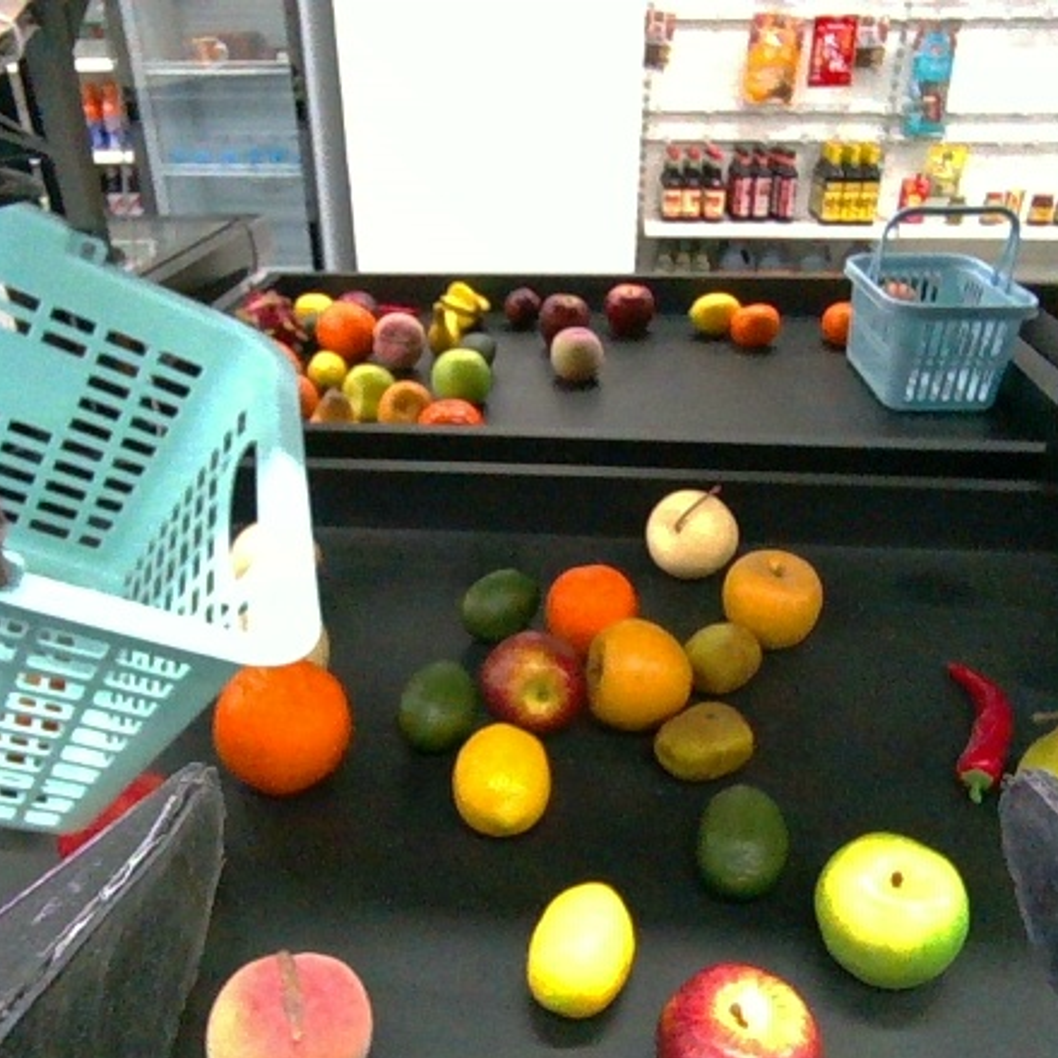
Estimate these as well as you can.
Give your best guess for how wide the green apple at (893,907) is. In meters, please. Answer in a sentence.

The span of the green apple at (893,907) from edge to edge is 0.086 meters.

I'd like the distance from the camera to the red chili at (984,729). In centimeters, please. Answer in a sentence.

The distance between the lens and the red chili at (984,729) is 72.3 centimeters.

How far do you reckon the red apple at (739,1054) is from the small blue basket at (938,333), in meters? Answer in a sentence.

The small blue basket at (938,333) lies at a distance from the red apple at (739,1054) of about 1.120 meters.

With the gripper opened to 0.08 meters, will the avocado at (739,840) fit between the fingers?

yes

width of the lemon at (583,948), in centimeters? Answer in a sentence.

The real-world width of the lemon at (583,948) is close to 6.1 centimeters.

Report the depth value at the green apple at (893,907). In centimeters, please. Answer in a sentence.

From the viewpoint of this photo, the green apple at (893,907) is 54.0 centimeters away.

